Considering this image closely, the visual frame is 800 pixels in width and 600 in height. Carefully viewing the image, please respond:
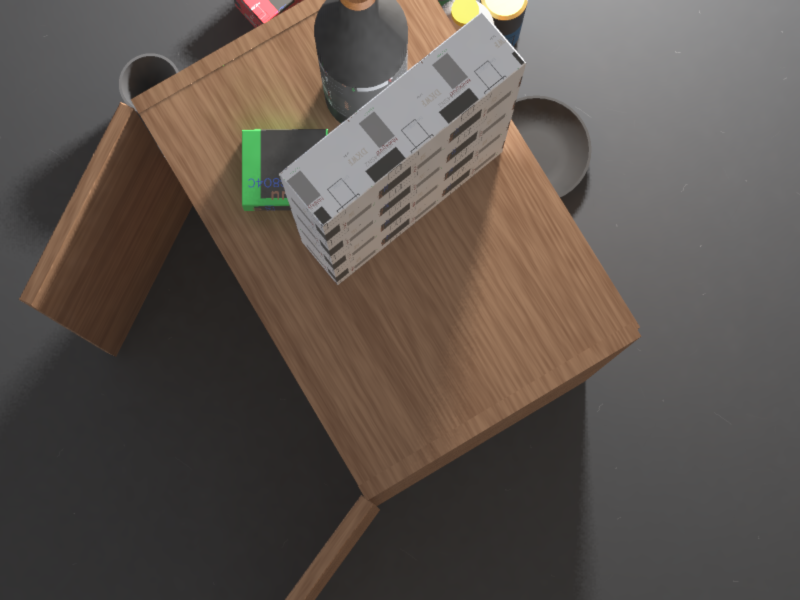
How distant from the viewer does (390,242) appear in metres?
1.492

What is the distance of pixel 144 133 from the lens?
158.8 centimetres

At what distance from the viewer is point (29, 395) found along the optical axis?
1.921 metres

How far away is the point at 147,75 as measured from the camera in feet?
6.284

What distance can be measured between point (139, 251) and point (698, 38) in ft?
2.355

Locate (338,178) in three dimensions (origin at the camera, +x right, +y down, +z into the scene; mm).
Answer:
(-45, -89, 1203)

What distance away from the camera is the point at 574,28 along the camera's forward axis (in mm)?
1982

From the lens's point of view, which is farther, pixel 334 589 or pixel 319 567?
pixel 334 589

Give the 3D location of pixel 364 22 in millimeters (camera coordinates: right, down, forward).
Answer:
(-27, -212, 1259)

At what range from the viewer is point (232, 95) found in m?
1.512

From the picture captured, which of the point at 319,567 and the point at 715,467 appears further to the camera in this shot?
the point at 715,467

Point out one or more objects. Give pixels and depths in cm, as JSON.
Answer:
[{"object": "box", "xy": [405, 149], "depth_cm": 120.6}]

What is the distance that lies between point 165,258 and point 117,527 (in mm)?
317

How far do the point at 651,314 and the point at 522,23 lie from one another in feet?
1.256

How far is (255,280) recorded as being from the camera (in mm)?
1488

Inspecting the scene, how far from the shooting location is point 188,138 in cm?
150.6

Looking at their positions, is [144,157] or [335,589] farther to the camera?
[335,589]

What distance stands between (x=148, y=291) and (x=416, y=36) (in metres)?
0.566
